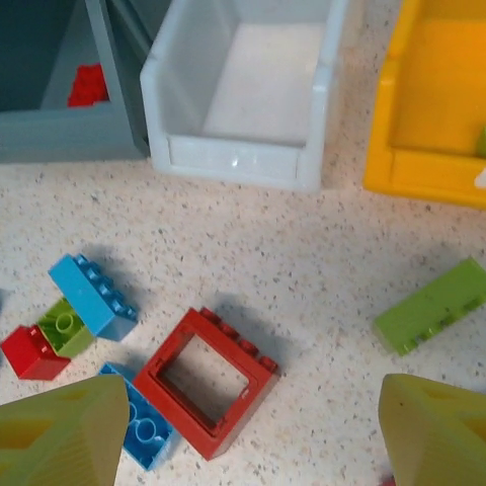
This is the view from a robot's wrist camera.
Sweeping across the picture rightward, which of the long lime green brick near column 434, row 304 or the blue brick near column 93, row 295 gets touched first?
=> The blue brick
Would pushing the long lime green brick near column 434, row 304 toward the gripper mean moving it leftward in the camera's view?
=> Yes
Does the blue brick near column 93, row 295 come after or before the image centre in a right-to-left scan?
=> After
